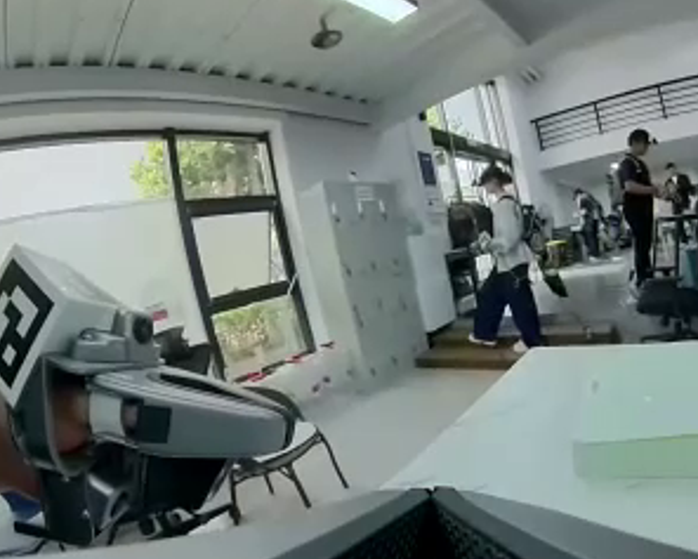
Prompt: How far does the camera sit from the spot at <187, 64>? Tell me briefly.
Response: 8.5 feet from the camera.

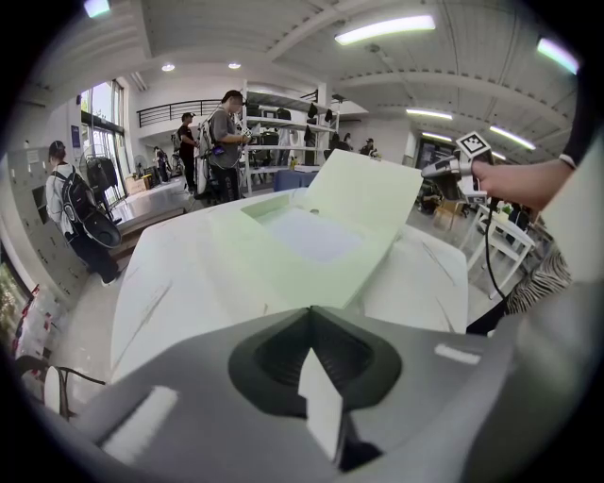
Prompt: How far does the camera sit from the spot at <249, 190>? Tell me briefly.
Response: 6.8 feet from the camera.

